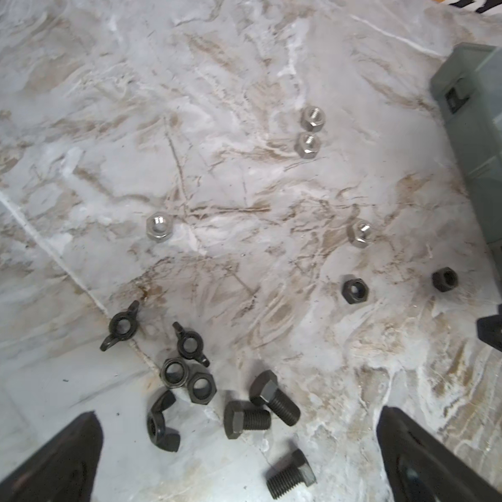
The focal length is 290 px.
To aim the arm at the silver nut at pixel <307, 145>, jog it 7.5 cm right and 6.0 cm up.
The lateral shift required before the jaws line up with the black bolt at pixel <296, 474> is 4.1 cm right.
